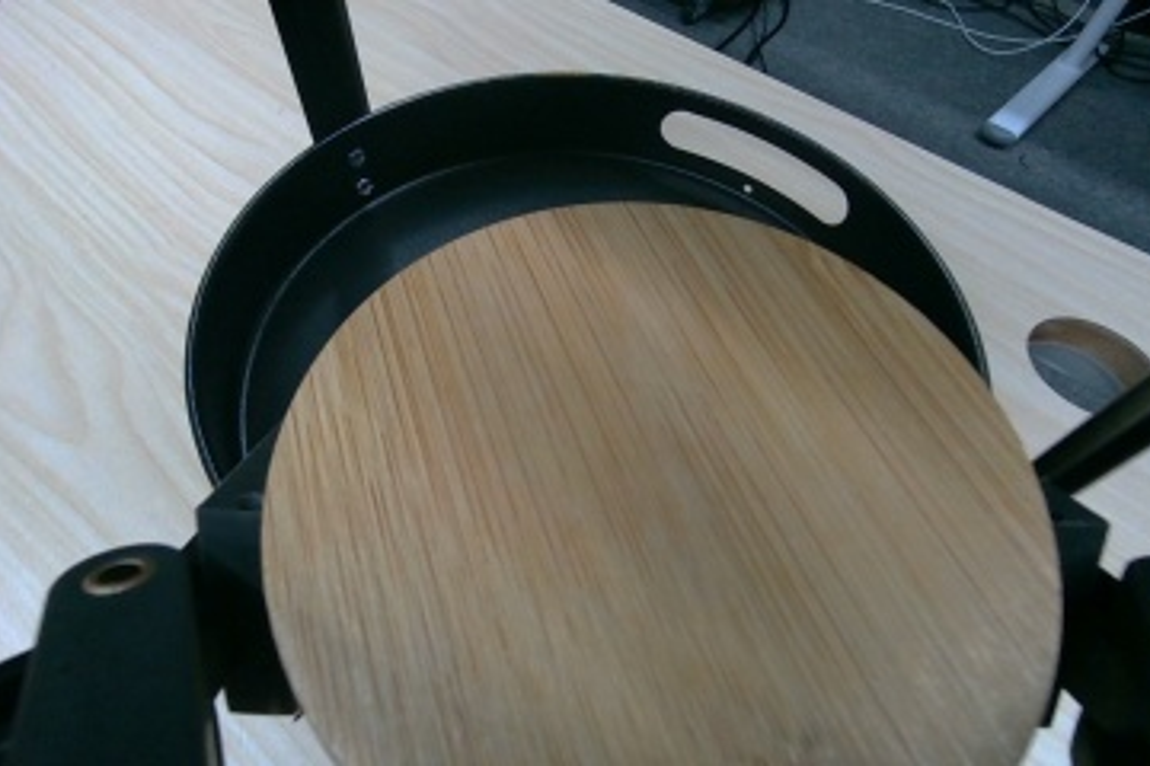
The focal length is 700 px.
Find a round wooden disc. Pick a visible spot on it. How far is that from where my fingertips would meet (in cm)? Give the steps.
Where the fingertips would meet: at (599, 435), depth ≈ 11.2 cm
Round wooden disc: at (662, 540), depth ≈ 6.6 cm
Ahead = object depth - fingertip depth = 6.6 - 11.2 = -4.6 cm
Right of the fingertips ≈ 0.2 cm
Down from the fingertips ≈ 0.7 cm
Distance = sqrt(ahead^2 + right^2 + down^2) = sqrt((-4.6)^2 + 0.2^2 + 0.7^2) = 4.7 cm
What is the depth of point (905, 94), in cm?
144.0
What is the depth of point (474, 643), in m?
0.061
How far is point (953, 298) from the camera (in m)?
0.230
